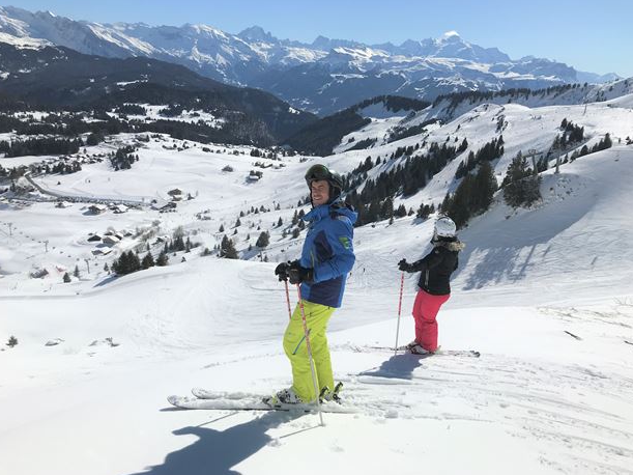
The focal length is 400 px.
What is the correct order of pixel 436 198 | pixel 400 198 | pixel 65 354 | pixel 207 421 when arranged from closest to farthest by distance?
pixel 207 421 → pixel 65 354 → pixel 436 198 → pixel 400 198

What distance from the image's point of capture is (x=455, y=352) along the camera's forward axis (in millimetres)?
6624

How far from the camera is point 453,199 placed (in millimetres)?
24871

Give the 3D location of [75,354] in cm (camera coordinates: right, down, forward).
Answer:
(-670, 324, 1112)

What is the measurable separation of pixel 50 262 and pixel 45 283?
129 ft

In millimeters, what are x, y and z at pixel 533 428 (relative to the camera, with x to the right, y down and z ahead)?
(2214, 1953, 4055)

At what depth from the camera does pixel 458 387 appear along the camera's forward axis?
17.0 feet

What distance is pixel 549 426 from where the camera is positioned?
162 inches

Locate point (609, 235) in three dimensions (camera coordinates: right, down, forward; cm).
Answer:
(1218, -6, 1640)

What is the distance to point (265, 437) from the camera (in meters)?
3.94

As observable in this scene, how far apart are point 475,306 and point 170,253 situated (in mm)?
46325

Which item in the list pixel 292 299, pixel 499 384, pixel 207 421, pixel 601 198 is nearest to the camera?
pixel 207 421

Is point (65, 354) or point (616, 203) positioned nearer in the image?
point (65, 354)

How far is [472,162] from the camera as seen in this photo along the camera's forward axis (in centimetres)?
5732

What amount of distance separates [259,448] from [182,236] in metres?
63.2

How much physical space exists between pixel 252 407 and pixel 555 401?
11.8 feet

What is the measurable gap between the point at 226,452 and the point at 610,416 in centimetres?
415

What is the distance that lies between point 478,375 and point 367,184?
73.3 m

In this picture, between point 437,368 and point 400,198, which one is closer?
point 437,368

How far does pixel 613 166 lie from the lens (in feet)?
69.2

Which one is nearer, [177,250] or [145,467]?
[145,467]

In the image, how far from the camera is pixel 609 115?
65.7 m

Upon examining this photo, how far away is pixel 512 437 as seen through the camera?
12.7 ft
